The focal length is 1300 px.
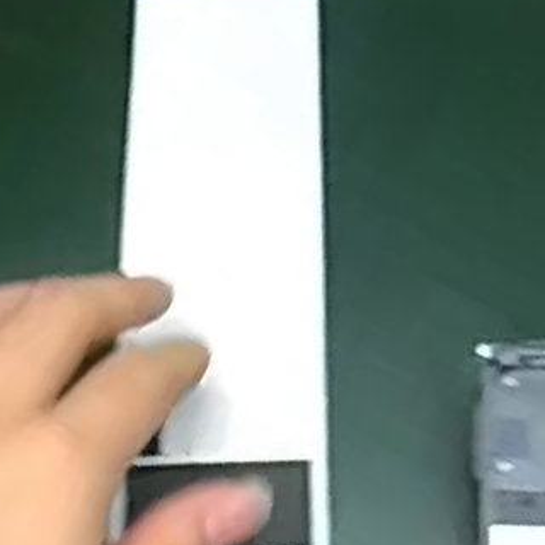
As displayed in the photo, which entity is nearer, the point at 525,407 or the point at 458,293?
the point at 525,407

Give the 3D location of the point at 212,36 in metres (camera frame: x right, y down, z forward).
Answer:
(-0.019, -0.073, 0.412)

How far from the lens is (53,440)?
261 mm

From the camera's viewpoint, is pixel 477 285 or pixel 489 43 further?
pixel 489 43

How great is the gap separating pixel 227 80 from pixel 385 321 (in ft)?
0.313

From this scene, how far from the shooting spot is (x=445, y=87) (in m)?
0.402

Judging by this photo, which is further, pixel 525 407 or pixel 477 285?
pixel 477 285

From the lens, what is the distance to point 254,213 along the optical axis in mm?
379

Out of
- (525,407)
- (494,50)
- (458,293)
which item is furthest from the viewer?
(494,50)

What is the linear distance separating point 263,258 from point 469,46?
10.1 cm

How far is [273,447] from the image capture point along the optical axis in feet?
1.126

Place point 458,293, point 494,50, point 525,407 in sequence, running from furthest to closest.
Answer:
point 494,50 → point 458,293 → point 525,407

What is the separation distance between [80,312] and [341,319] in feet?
0.283

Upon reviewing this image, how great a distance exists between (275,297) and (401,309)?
0.116ft

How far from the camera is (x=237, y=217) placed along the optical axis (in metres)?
0.378

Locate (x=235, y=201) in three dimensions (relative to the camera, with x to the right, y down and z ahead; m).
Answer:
(-0.011, -0.020, 0.380)

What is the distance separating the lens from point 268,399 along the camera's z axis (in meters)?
0.349

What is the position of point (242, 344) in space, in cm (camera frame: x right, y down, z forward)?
(-0.8, 2.0, 35.6)

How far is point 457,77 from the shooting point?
0.405 m

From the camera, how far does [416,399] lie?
1.139 ft

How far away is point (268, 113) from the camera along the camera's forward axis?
396mm

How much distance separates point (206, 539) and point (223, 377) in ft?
0.220

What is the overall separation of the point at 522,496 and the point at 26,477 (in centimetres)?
12.0
